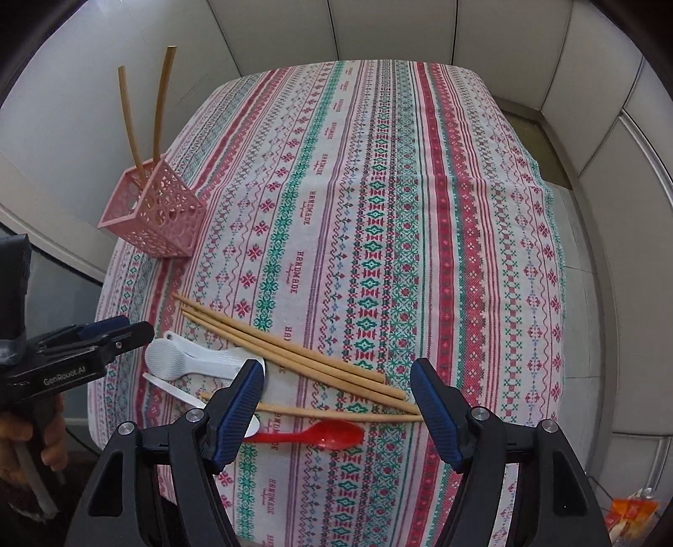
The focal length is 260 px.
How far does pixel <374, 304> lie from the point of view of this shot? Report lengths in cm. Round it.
22 centimeters

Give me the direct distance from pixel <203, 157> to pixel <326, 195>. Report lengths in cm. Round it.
23 centimeters

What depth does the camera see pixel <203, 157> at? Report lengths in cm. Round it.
32 centimeters

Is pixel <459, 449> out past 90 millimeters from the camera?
Nope

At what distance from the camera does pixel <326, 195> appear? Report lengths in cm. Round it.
26 centimeters

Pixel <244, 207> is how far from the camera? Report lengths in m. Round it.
0.27 meters

